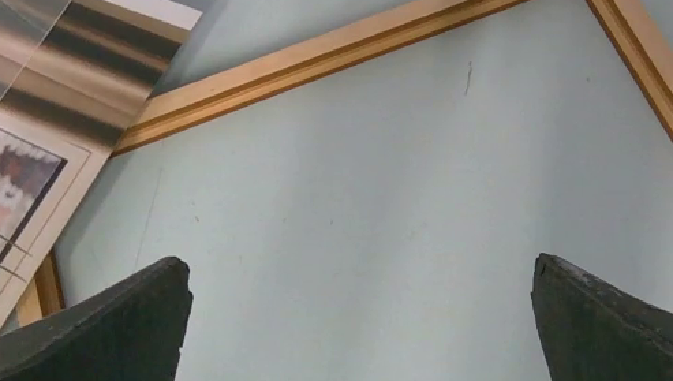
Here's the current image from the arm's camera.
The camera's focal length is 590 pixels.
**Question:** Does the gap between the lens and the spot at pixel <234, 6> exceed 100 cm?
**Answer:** nope

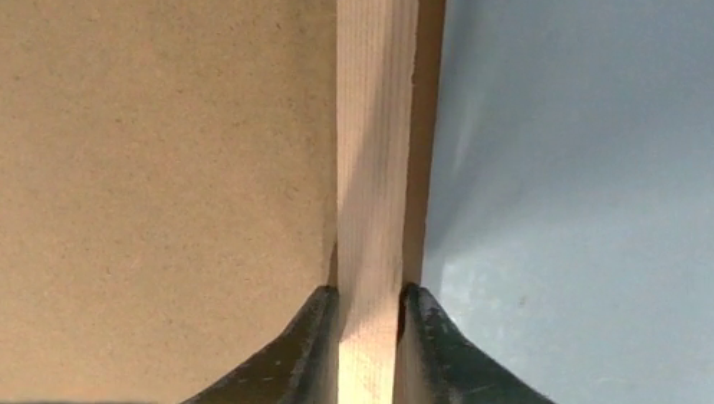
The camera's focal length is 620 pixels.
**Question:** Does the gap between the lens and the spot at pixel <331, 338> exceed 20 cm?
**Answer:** nope

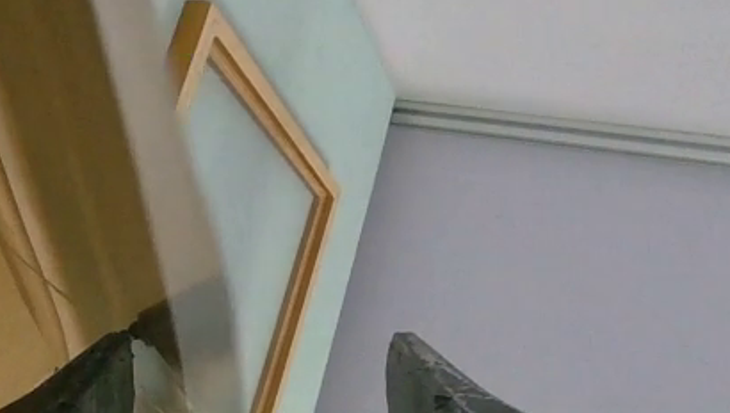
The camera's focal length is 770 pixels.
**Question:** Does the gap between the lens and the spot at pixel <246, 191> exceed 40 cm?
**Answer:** yep

